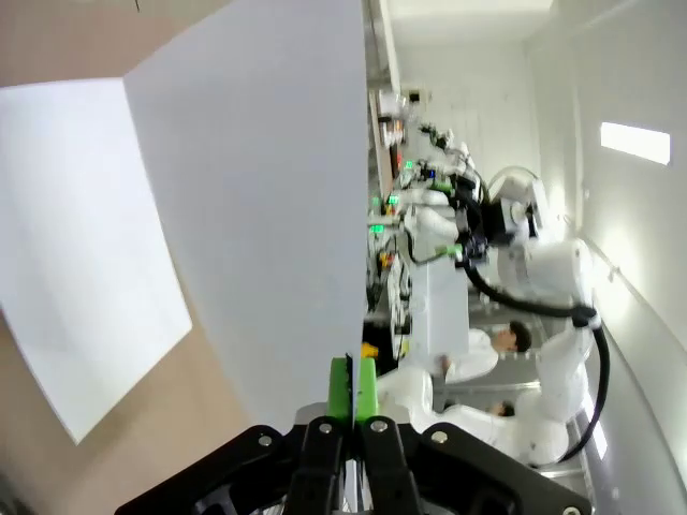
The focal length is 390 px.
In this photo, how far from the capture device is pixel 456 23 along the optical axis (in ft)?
11.371

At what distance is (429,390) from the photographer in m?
0.864

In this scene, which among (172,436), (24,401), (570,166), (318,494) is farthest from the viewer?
(570,166)

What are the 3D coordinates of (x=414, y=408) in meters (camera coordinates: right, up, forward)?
(0.160, -0.319, 0.794)

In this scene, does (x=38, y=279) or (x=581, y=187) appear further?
(x=581, y=187)

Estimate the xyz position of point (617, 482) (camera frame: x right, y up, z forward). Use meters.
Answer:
(2.298, -1.836, 2.244)

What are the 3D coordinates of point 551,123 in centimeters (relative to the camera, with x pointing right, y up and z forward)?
(238.9, 157.0, 378.4)

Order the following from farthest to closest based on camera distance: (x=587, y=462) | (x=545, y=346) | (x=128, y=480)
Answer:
(x=587, y=462) > (x=545, y=346) > (x=128, y=480)

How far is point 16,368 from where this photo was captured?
0.686ft

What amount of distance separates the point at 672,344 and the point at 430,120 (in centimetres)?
366.1

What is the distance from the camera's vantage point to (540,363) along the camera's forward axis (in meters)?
0.730

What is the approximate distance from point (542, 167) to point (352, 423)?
507.4 cm

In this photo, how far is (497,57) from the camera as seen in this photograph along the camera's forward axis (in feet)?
13.139

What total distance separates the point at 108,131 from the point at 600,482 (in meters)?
3.994

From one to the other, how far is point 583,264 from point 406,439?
24.45 inches

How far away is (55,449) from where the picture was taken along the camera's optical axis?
0.230 m

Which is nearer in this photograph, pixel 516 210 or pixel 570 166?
pixel 516 210

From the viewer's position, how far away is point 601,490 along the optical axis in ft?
8.086

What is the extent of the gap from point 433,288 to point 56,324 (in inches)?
93.48

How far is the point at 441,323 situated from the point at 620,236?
1709mm

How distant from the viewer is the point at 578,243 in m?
0.583

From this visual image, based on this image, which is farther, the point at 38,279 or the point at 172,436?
the point at 172,436

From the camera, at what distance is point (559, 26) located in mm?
2864
